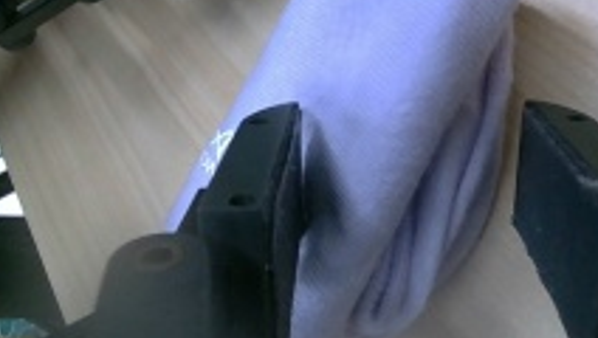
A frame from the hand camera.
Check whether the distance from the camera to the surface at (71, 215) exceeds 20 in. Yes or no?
No
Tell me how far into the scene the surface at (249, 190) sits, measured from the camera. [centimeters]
The surface at (249, 190) is at a depth of 7.0 cm.
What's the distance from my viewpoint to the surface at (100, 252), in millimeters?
The surface at (100, 252) is at a depth of 204 mm.
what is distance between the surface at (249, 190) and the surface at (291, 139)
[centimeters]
Measured in 3D, the distance from the surface at (249, 190) to the surface at (291, 139) is 1.9 cm.
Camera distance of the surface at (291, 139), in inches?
The surface at (291, 139) has a depth from the camera of 3.4 in.
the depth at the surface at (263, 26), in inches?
The camera sees the surface at (263, 26) at a depth of 6.3 in.
